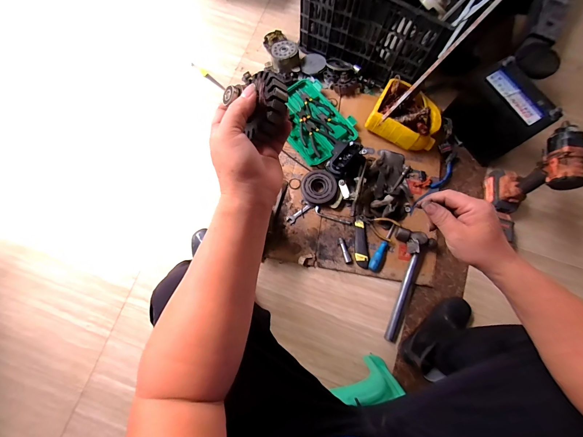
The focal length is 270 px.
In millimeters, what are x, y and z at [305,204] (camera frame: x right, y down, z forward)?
(46, -46, 878)

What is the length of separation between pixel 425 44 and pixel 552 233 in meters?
0.776

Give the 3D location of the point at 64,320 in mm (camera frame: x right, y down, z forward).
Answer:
(-675, 304, 808)

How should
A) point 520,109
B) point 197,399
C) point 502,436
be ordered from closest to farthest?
point 197,399 → point 502,436 → point 520,109

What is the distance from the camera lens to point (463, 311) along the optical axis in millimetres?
797

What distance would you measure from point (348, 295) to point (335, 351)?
0.165 metres

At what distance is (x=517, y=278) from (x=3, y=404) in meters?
1.265

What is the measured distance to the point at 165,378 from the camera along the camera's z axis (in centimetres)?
25.0

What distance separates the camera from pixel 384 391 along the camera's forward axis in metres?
0.600

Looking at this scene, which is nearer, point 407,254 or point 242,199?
point 242,199

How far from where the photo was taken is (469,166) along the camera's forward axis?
94.1cm

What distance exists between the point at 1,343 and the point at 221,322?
0.982 meters

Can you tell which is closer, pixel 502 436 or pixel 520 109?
pixel 502 436

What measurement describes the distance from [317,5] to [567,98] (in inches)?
49.62

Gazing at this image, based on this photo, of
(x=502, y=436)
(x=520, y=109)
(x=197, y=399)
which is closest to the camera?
(x=197, y=399)

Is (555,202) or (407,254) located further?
(555,202)

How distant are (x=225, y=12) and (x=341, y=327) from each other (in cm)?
125.1

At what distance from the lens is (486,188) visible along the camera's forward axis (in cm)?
89.3

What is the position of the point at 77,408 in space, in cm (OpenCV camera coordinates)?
(-58.9, 52.5, 74.8)

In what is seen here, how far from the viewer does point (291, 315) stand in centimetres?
82.5

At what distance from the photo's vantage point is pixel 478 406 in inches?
17.28

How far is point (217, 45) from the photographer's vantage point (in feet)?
3.381

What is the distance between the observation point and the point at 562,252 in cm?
95.0
